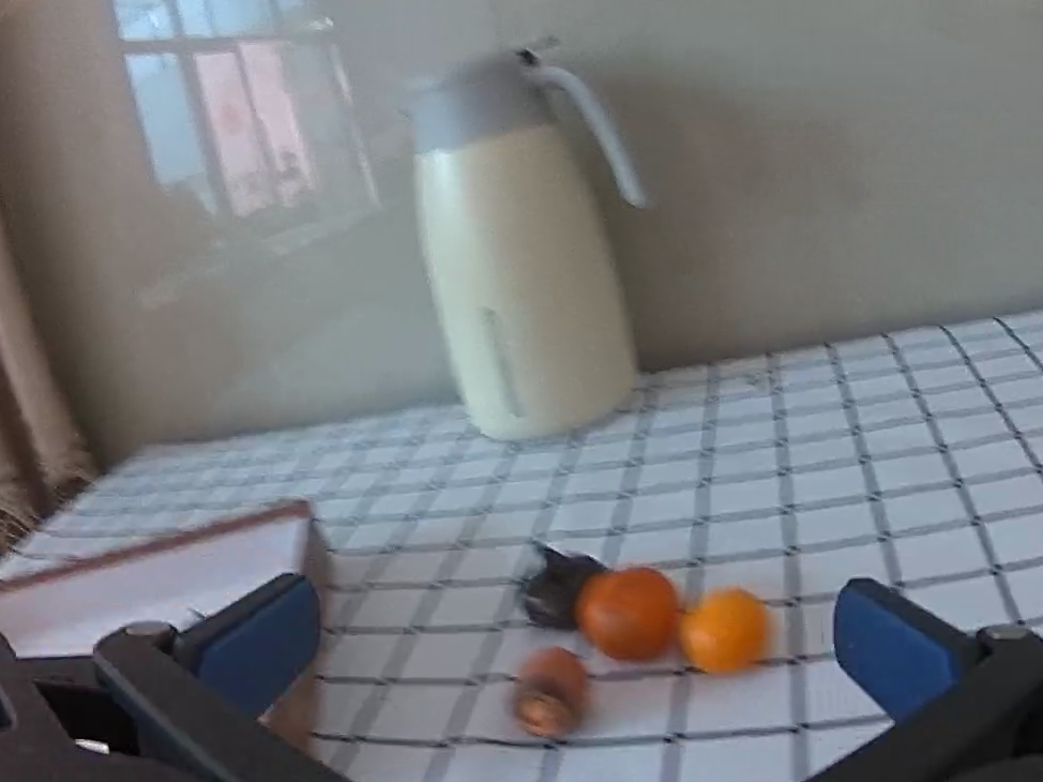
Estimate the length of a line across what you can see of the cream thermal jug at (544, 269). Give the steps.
Real span ~ 26.1 cm
Edge pixels: (492, 57), (583, 423)
Span in the image = sqrt((583 - 492)**2 + (423 - 57)**2) = 377 px
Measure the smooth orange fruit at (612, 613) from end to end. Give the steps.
Real span ~ 4.4 cm
Edge pixels: (576, 613), (679, 613)
Span in the image = 679 - 576 = 103 px
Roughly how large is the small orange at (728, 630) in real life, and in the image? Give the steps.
Real span ~ 3.7 cm
Edge pixels: (685, 652), (767, 611)
Span in the image = sqrt((767 - 685)**2 + (652 - 611)**2) = 92 px
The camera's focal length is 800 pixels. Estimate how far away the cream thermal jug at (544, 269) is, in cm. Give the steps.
Distance from the camera = focal length * real span / span in the image = 800 * 26.1 / 377 = 55.4 cm
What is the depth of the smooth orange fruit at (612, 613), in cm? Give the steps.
Distance from the camera = focal length * real span / span in the image = 800 * 4.4 / 103 = 34.2 cm
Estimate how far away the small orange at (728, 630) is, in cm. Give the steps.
Distance from the camera = focal length * real span / span in the image = 800 * 3.7 / 92 = 32.2 cm
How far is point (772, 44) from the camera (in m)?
0.55
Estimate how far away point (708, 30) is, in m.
0.56
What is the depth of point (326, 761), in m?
0.31
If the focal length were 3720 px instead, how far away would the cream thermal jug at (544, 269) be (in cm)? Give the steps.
Distance from the camera = focal length * real span / span in the image = 3720 * 26.1 / 377 = 257.5 cm
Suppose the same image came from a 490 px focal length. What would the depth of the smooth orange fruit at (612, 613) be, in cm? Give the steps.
Distance from the camera = focal length * real span / span in the image = 490 * 4.4 / 103 = 20.9 cm
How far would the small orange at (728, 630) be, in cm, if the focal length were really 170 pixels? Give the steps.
Distance from the camera = focal length * real span / span in the image = 170 * 3.7 / 92 = 6.8 cm
